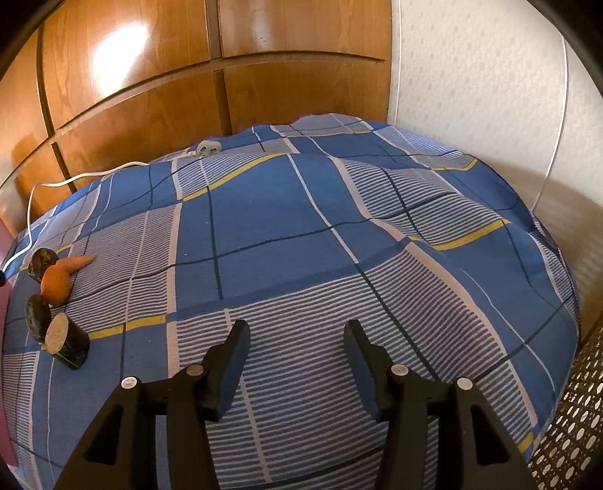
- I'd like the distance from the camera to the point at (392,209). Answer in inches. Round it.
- Roughly 8 in.
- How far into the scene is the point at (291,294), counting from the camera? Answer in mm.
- It's about 146 mm away.
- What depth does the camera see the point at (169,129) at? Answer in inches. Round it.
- Close to 14 in.
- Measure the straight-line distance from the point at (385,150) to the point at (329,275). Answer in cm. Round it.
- 27 cm or so.
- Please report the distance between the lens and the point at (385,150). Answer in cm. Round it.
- Depth: 32 cm.
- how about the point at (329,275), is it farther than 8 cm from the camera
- yes
